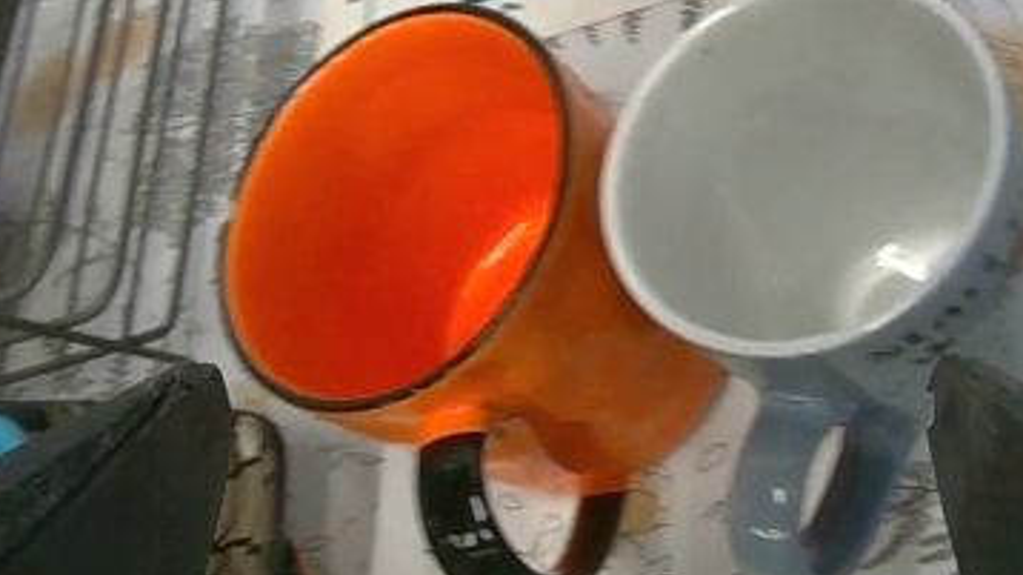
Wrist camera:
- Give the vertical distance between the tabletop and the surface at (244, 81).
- 0.0 cm
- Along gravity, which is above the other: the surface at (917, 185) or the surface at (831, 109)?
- the surface at (831, 109)
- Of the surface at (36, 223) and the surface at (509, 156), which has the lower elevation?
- the surface at (36, 223)
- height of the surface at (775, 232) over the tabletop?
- 4.1 cm
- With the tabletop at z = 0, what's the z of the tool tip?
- 13.1 cm
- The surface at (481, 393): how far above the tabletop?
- 7.6 cm
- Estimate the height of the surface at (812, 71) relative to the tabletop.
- 7.1 cm
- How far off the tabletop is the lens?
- 25.4 cm
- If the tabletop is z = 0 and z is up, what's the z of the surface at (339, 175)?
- 6.6 cm
